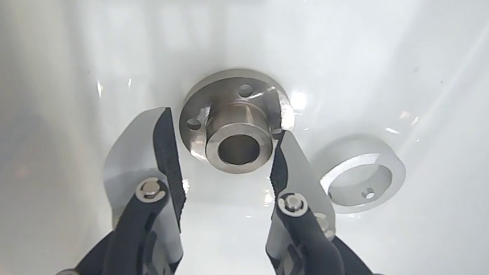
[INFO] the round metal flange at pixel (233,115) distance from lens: 11.8 centimetres
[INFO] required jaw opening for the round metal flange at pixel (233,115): 4.5 centimetres
